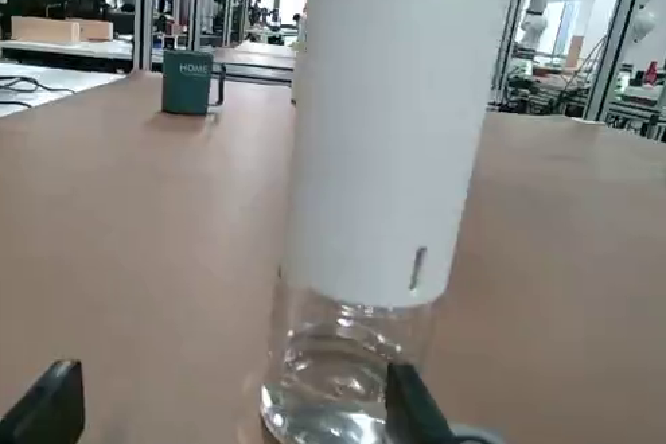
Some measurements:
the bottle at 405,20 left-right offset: Right 48 millimetres.
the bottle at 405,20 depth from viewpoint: 147 millimetres.
